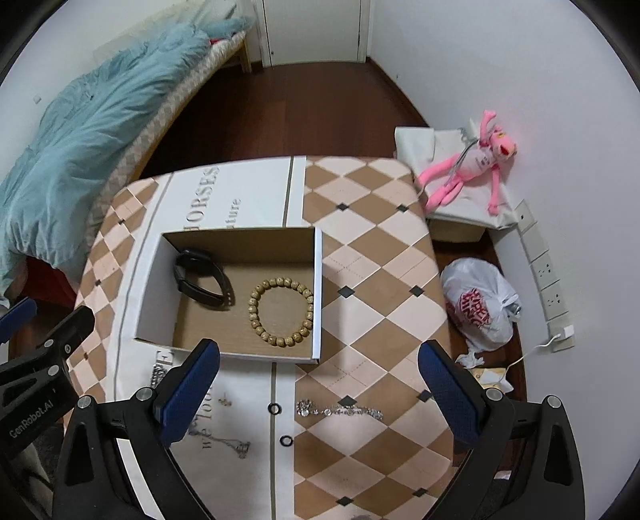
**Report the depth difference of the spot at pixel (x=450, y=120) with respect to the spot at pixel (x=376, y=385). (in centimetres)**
About 57.1 centimetres

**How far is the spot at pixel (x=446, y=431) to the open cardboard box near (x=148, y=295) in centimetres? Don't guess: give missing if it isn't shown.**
About 34.5 centimetres

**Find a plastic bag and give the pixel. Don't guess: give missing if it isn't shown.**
(x=477, y=303)

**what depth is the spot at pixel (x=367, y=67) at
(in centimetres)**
About 156.5 centimetres

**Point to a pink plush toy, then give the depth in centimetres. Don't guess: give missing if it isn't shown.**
(x=475, y=161), 58.4 centimetres

